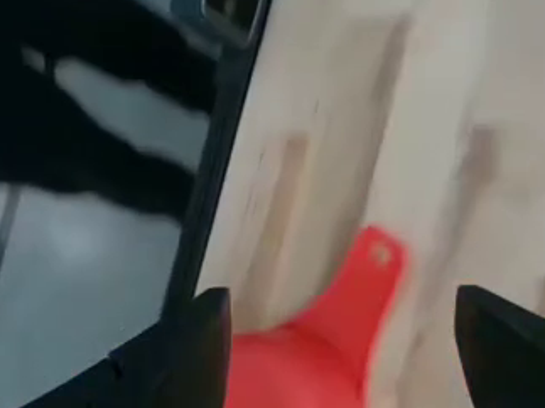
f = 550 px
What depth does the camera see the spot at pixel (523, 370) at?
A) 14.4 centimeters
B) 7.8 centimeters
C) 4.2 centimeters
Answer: B)
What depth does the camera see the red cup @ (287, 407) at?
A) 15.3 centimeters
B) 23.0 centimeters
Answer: B)
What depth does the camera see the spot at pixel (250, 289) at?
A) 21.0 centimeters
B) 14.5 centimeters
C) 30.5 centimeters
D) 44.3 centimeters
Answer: C)
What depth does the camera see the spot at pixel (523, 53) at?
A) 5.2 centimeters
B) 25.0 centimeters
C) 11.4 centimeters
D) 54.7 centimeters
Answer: B)
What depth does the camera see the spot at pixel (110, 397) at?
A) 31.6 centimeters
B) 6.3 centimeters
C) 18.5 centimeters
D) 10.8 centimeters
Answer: B)
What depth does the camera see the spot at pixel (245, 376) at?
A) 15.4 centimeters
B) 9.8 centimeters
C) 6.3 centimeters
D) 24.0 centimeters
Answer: D)
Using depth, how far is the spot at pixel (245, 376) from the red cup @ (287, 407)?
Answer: 2.3 centimeters
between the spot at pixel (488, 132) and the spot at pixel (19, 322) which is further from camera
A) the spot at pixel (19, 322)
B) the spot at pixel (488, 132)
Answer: A)
